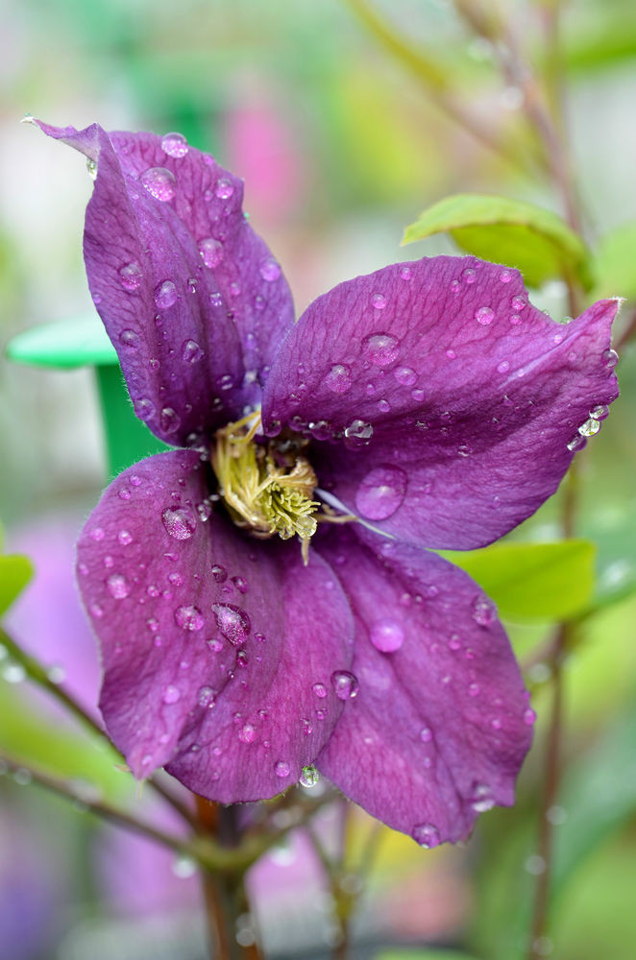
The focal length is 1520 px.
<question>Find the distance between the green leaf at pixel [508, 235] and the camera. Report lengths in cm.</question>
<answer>Looks like 21.5 centimeters.</answer>
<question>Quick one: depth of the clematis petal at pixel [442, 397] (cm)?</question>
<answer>It's 18.2 centimeters away.</answer>
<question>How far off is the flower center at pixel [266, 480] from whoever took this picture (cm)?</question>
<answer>I'd say 19.7 centimeters.</answer>
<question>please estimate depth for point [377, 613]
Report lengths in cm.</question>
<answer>Looks like 19.7 centimeters.</answer>
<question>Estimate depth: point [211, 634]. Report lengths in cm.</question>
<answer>Approximately 17.6 centimeters.</answer>
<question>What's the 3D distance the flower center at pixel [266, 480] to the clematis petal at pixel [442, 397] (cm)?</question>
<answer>Looks like 2.8 centimeters.</answer>
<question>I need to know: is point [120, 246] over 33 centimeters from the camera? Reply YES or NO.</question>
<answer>NO.</answer>
